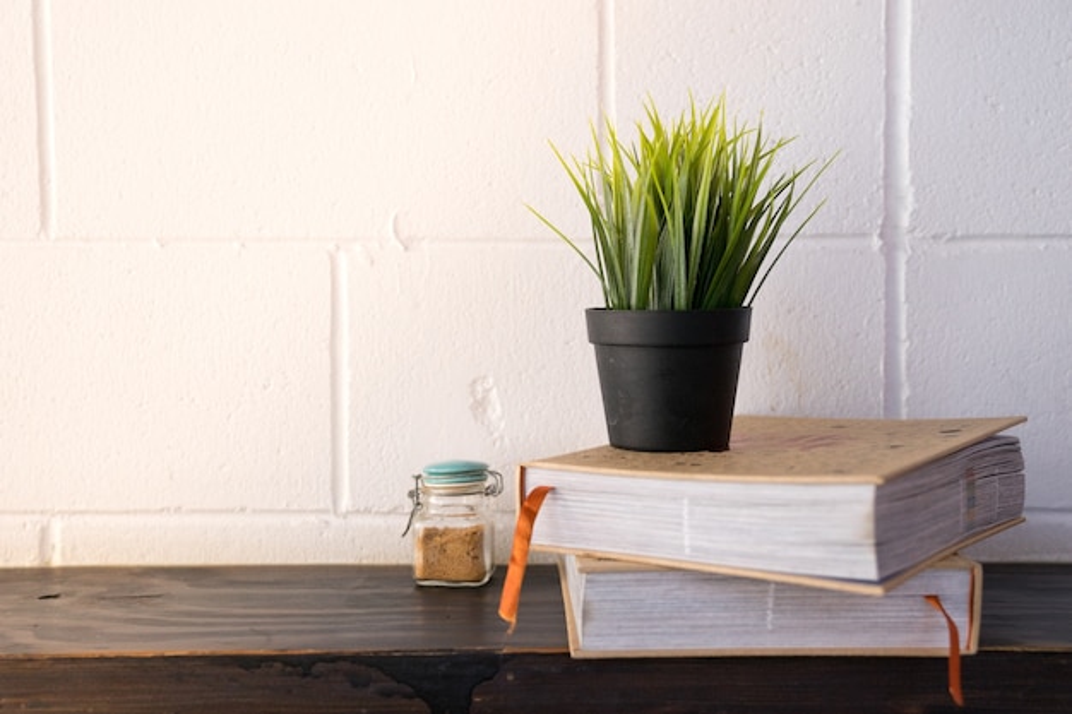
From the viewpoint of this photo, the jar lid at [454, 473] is ninety-nine centimetres away.
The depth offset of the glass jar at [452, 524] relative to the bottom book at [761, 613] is fifteen centimetres.
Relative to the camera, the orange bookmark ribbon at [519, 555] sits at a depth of eighty-seven centimetres.
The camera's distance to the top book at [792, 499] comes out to eighty-two centimetres.
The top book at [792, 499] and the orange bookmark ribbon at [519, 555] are fifteen centimetres apart.
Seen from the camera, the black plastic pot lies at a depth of ninety-one centimetres.
